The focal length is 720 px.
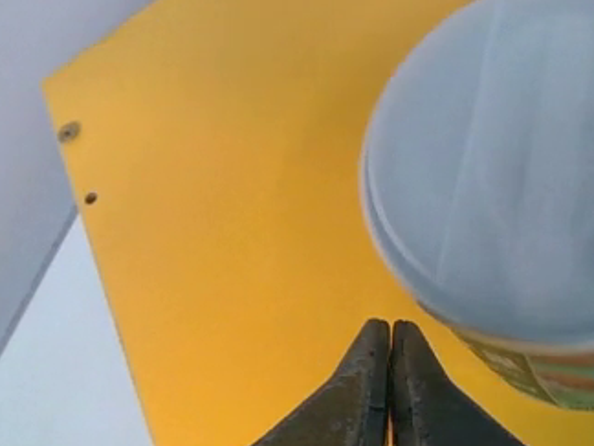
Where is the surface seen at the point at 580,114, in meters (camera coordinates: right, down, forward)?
(0.045, -0.017, 0.109)

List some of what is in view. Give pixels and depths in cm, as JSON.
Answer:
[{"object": "green-labelled can", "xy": [574, 180], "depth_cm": 10.5}]

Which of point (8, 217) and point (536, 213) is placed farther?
point (8, 217)

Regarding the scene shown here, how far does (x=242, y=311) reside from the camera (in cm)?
20.9

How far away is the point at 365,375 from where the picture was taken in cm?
10.7

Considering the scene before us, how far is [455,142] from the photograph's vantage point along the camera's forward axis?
117 mm

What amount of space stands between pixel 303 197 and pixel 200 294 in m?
0.042

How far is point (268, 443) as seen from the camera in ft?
0.279

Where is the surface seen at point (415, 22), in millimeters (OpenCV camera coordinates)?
(37, -63, 225)

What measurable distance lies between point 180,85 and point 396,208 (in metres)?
0.160

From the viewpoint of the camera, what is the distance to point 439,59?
12.6cm

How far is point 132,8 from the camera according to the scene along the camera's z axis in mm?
853

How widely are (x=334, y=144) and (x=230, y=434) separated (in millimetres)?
89

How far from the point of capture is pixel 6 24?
0.743m

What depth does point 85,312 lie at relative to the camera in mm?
716

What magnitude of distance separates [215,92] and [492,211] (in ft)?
0.519

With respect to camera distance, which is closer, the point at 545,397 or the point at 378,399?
the point at 378,399

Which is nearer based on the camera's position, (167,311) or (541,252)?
(541,252)
